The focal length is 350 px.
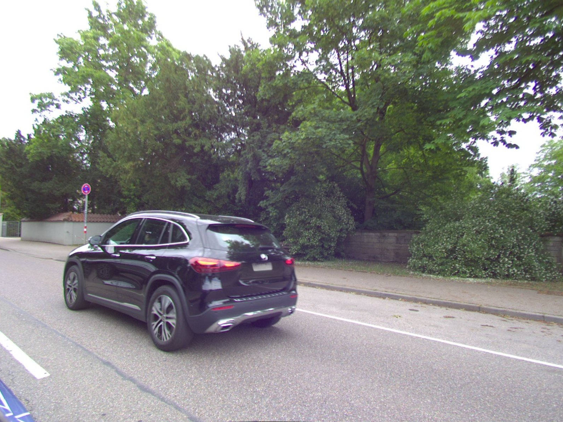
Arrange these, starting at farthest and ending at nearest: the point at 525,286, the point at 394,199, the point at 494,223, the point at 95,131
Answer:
1. the point at 95,131
2. the point at 394,199
3. the point at 494,223
4. the point at 525,286

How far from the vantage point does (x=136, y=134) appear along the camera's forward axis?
14929mm

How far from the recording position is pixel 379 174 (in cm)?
1758

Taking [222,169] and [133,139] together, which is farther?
[222,169]

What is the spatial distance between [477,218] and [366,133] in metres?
4.56

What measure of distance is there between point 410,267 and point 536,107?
6.18 meters

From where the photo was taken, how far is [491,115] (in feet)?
25.6

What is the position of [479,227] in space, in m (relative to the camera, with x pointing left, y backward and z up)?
(-5.73, -10.30, -0.45)

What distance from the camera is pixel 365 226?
15954 mm

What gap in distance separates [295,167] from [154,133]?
241 inches

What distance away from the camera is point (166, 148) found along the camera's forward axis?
18.9m

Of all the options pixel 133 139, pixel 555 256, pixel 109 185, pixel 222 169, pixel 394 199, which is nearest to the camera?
pixel 555 256

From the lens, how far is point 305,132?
995 centimetres

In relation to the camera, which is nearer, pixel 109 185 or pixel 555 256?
pixel 555 256

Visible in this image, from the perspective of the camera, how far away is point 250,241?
11.1 ft

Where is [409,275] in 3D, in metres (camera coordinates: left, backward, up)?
(-3.88, -10.73, -1.91)

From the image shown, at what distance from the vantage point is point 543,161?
4867 cm

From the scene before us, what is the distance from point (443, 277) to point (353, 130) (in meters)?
4.99

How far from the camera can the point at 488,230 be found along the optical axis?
32.9 feet

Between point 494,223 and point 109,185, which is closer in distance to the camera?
point 494,223

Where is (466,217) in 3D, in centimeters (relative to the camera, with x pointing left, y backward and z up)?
(-576, -1106, -18)

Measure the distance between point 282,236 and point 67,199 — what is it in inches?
1087

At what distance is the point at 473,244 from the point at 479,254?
1.01 feet
